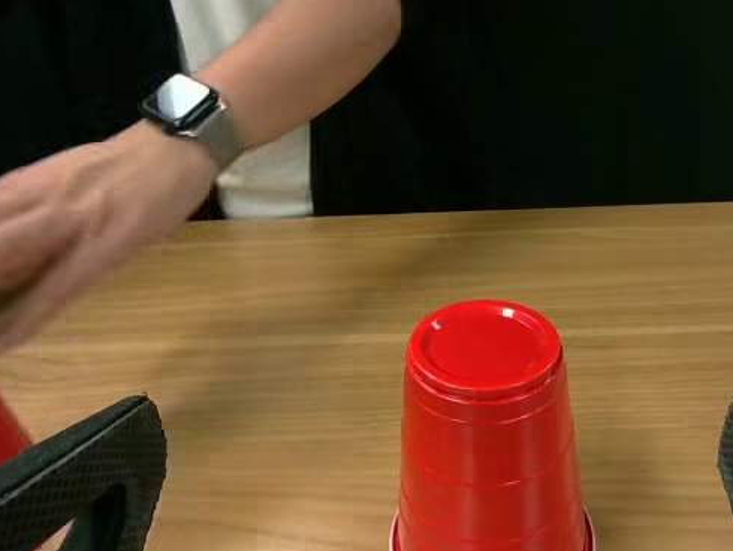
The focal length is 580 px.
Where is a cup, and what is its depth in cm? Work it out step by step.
Position in the image: (489, 497)
Edge pixels: (403, 437), (573, 437)
Apparent size = 573 − 403 = 170 px
True size ≈ 7.0 cm
Depth = focal length × true size / apparent size = 580 × 7.0 / 170 = 23.9 cm
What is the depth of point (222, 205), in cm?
67.8
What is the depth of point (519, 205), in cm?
67.8
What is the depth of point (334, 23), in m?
0.41
